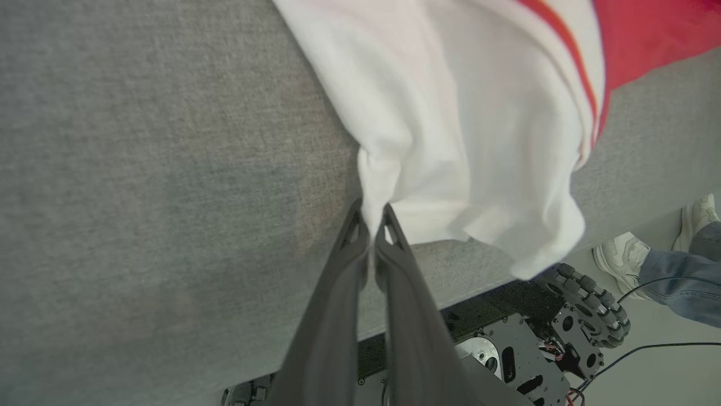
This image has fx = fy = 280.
Straight-line distance, the white shoe near (619,256) to the spot at (96,220)?

Approx. 864 millimetres.

Checking: how far is the white shoe near (619,256) from my camera right now?

Approx. 603 millimetres.

If I'm looking through this camera, how far away is the spot at (96,220)?

Approx. 76 millimetres.

Which is closer to where the photo was taken from, the spot at (635,52) or the spot at (111,182)?

The spot at (111,182).

